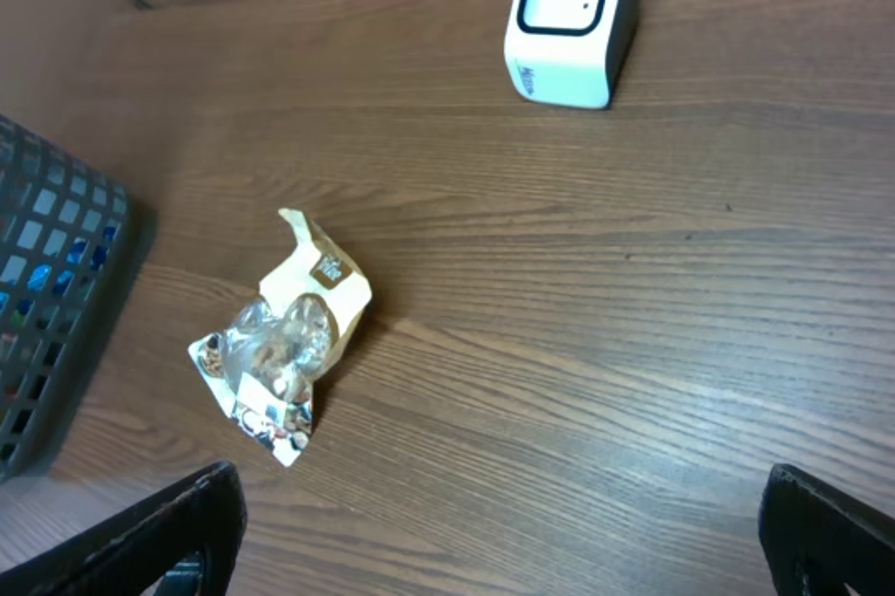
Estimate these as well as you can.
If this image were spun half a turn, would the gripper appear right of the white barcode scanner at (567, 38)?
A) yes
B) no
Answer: A
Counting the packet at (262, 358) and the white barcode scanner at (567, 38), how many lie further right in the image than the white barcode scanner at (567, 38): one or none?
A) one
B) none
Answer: B
